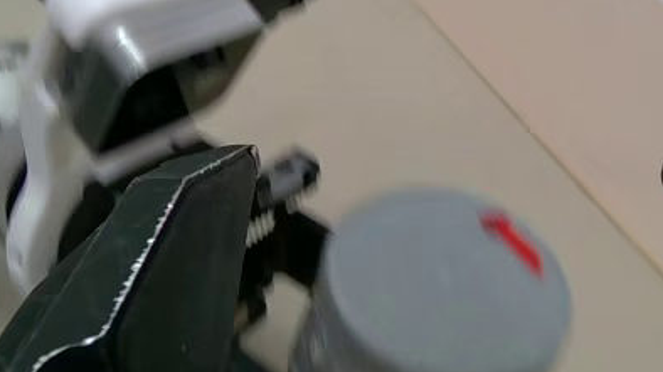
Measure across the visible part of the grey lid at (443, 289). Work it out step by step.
Actual size ≈ 5.0 cm
Endpoints: (328, 243), (562, 337)
Apparent size = √((562 − 328)² + (337 − 243)²) = 252 px
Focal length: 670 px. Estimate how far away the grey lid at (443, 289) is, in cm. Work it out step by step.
Distance from the camera = focal length × actual size ÷ apparent size = 670 × 5.0 ÷ 252 = 13.3 cm
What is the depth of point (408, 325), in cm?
12.6
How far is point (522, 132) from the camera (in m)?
0.485
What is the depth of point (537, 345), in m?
0.127
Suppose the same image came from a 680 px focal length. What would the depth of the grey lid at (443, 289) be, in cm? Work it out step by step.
Distance from the camera = focal length × actual size ÷ apparent size = 680 × 5.0 ÷ 252 = 13.5 cm
